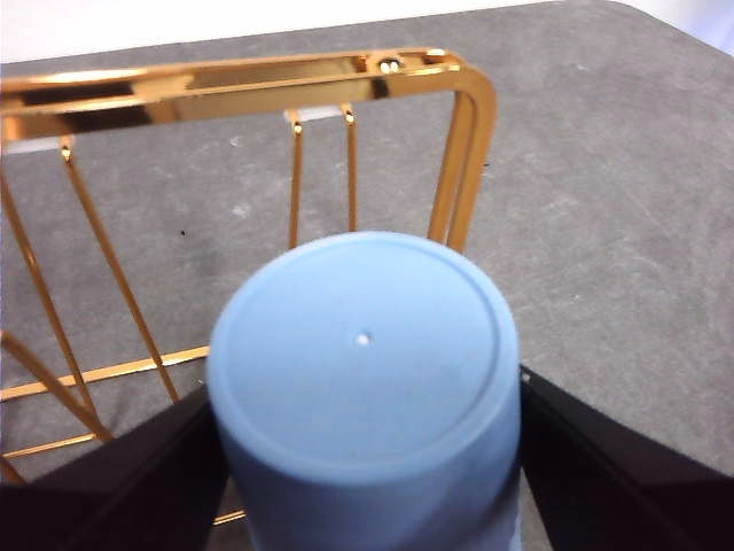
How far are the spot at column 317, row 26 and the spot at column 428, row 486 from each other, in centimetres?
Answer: about 57.6 cm
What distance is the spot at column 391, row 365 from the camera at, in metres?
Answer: about 0.088 m
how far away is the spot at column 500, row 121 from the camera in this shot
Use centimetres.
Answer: about 45.5 cm
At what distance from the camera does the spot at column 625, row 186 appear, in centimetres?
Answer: about 39.6 cm
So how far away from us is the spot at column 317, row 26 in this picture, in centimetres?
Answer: about 56.5 cm
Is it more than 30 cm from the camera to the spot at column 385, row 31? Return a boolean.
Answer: true
